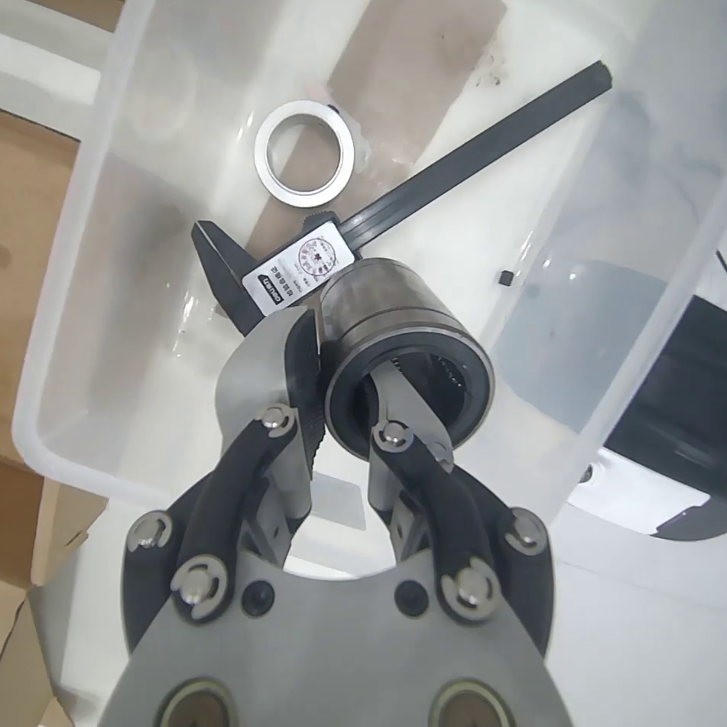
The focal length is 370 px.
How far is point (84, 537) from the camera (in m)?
0.210
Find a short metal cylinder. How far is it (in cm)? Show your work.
Pixel: (377, 313)
Edges: (322, 363), (479, 345)
Apparent size = sqrt((479 - 322)^2 + (363 - 345)^2) = 158 px
Actual size ≈ 5.1 cm
Depth = focal length * actual size / apparent size = 370 * 5.1 / 158 = 11.9 cm
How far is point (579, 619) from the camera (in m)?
1.064
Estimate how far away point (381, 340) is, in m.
0.112
